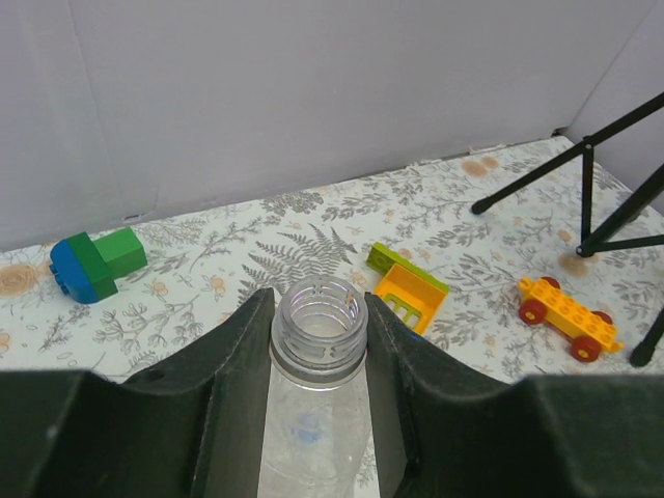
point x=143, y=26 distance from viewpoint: 33.4 cm
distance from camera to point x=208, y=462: 6.3 cm
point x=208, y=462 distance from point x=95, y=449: 2.9 cm
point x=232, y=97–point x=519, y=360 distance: 40.8 cm
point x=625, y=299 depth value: 51.0 cm
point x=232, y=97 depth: 41.8 cm
